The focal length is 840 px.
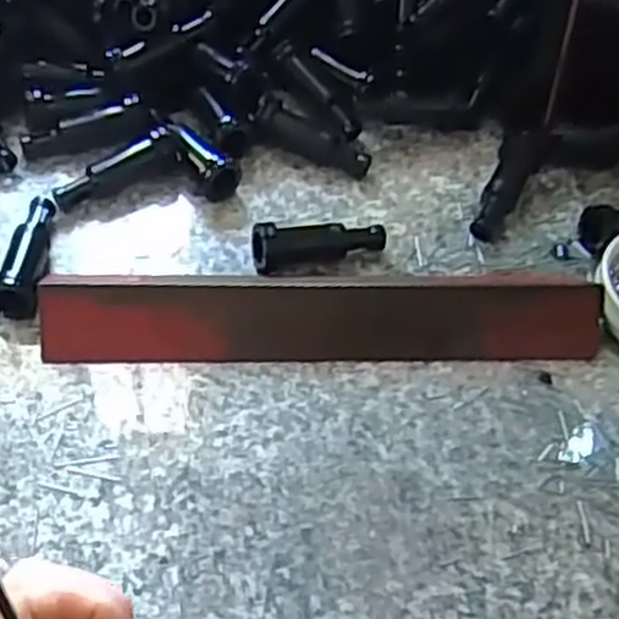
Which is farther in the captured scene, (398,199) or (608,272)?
(398,199)

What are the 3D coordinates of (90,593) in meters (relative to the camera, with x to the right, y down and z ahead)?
(-0.053, 0.068, 0.194)

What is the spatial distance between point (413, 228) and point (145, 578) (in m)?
0.232

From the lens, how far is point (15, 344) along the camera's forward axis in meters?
0.381

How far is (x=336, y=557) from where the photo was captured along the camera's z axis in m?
0.339

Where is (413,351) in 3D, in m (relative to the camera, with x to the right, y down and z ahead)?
(0.049, 0.020, 0.405)

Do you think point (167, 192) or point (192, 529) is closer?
point (192, 529)

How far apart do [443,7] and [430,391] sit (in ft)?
0.723

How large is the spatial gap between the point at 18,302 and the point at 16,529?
10.6 cm

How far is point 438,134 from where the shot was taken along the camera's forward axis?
19.90 inches

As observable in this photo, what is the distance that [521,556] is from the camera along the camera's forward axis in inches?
13.84

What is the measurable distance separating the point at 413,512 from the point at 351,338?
0.289 feet

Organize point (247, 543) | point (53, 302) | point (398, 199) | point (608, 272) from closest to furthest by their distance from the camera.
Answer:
point (247, 543) → point (53, 302) → point (608, 272) → point (398, 199)

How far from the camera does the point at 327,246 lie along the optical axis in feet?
1.390

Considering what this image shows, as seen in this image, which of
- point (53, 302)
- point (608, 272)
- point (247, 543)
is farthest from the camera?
point (608, 272)

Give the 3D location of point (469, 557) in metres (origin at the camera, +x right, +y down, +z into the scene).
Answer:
(0.066, 0.103, 0.348)

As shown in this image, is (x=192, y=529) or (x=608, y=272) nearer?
(x=192, y=529)

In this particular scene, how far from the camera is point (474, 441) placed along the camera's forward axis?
1.254ft

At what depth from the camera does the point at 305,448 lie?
368 mm

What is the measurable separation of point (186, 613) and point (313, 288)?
16.1 centimetres

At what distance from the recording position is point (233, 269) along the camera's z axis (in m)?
0.419

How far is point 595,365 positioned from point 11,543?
0.919 feet

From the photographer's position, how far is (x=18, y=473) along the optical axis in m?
0.342
